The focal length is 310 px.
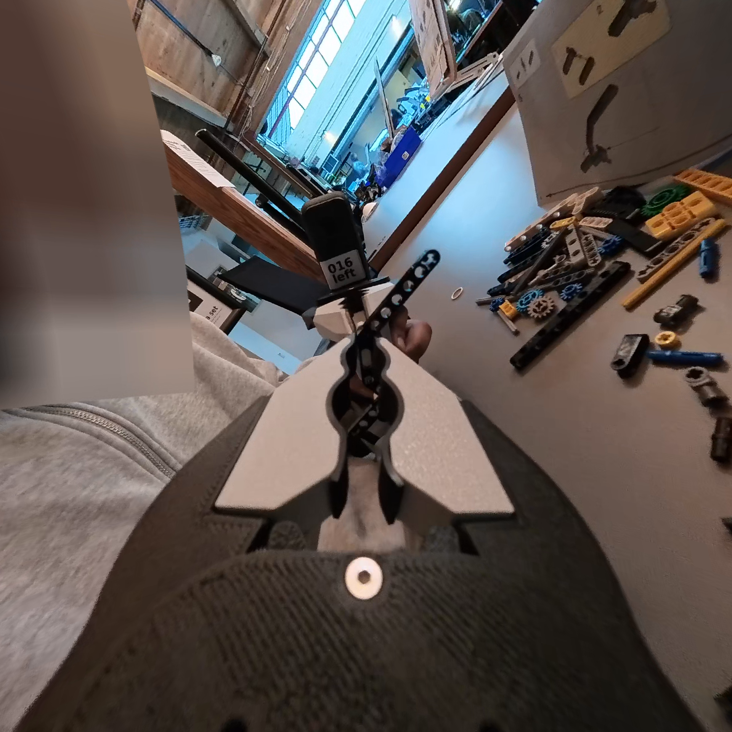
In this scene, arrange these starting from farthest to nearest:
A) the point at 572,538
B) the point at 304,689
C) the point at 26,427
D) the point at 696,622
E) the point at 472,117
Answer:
the point at 472,117
the point at 26,427
the point at 696,622
the point at 572,538
the point at 304,689

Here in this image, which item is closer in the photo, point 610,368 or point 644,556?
point 644,556

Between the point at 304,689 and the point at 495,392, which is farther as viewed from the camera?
the point at 495,392

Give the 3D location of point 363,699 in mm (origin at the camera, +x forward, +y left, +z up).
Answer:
(39, 0, -42)

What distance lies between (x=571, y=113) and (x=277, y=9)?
659.4 cm

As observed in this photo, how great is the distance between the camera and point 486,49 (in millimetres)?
3217

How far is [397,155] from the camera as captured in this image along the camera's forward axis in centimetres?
176.9

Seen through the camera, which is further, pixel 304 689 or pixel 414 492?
pixel 414 492

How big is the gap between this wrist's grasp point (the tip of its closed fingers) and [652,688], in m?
0.13

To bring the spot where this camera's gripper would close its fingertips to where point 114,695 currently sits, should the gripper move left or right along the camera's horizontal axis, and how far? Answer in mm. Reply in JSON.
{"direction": "left", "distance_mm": 32}

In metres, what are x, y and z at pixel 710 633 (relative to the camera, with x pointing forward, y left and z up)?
(0.092, -0.103, -0.080)

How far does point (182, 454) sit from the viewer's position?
0.25 m

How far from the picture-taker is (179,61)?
3634mm

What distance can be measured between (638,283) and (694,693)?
0.585 ft

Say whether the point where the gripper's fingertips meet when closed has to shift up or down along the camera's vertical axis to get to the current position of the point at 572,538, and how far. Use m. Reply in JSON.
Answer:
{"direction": "down", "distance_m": 0.048}

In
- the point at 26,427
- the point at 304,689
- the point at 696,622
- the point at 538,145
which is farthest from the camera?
the point at 538,145

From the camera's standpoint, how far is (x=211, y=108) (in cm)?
462.4

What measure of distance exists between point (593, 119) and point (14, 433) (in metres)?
0.43

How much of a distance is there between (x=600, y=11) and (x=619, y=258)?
13.6 cm

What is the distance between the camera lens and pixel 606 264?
20.2cm

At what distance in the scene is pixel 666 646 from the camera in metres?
0.10

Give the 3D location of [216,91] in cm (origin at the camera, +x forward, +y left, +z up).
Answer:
(451.4, 219.4, 403.7)

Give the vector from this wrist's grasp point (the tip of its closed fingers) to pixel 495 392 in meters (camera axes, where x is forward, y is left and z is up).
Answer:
(0.069, -0.093, -0.034)

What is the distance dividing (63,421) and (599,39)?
1.331 ft

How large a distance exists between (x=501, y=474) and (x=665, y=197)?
0.23 m

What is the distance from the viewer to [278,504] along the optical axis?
2.54 inches

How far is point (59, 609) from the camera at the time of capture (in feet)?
0.50
